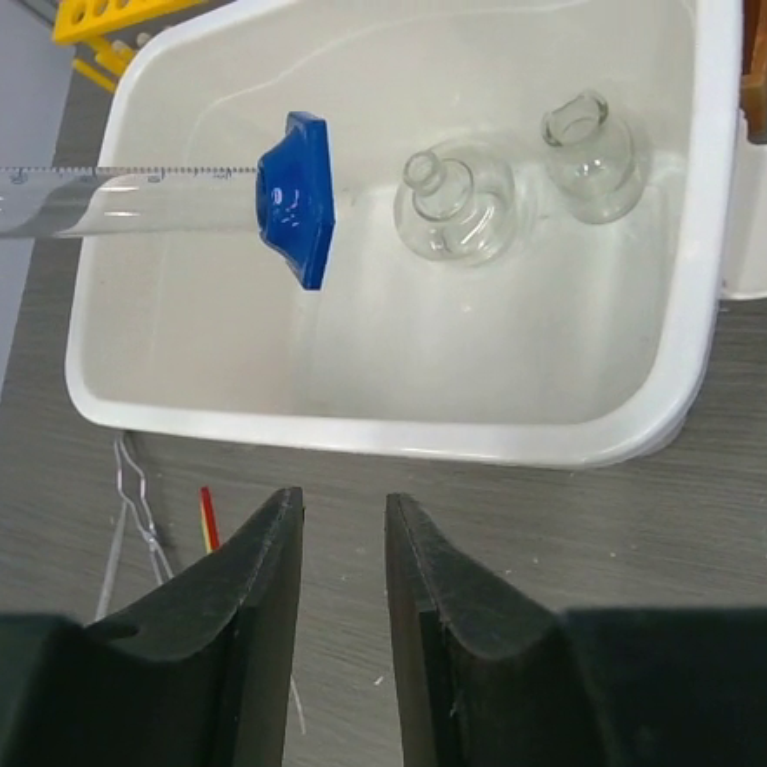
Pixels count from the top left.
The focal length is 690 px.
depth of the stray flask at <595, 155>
~14.1 in
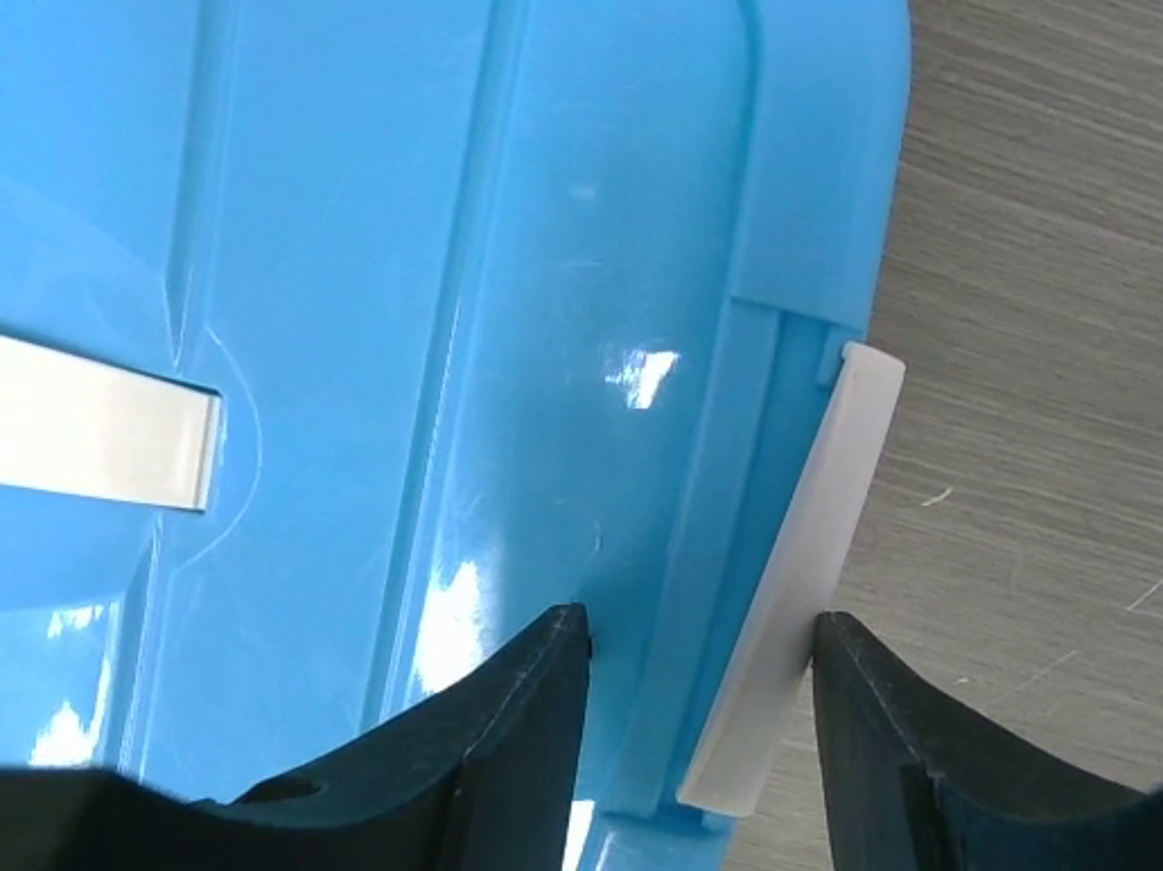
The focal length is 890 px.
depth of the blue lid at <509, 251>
~5.4 in
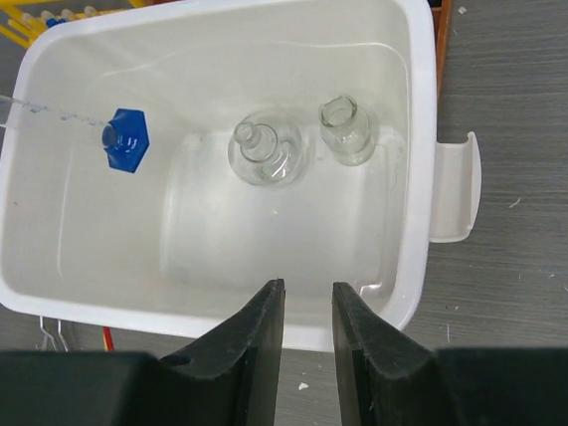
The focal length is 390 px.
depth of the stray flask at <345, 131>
~13.4 in
